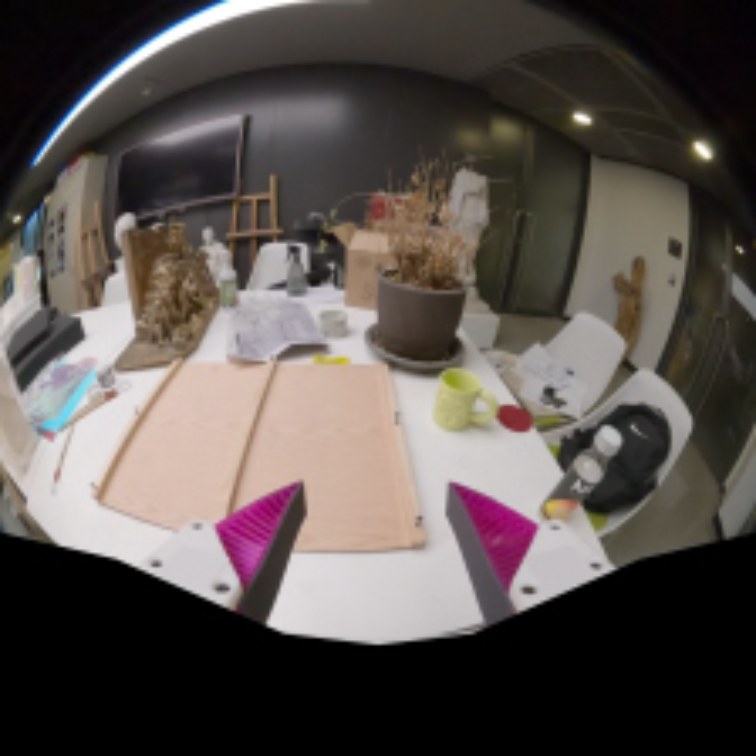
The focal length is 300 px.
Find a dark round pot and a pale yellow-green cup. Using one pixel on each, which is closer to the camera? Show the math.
Dark round pot: at (413, 325), depth ≈ 67.0 cm
Pale yellow-green cup: at (457, 393), depth ≈ 50.4 cm
Comparison: 50.4 < 67.0
Closer to the camera: pale yellow-green cup
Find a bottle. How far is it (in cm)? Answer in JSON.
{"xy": [585, 470], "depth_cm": 30.9}
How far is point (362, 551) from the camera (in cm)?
34.0
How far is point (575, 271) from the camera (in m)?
3.200
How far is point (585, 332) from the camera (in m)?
1.185
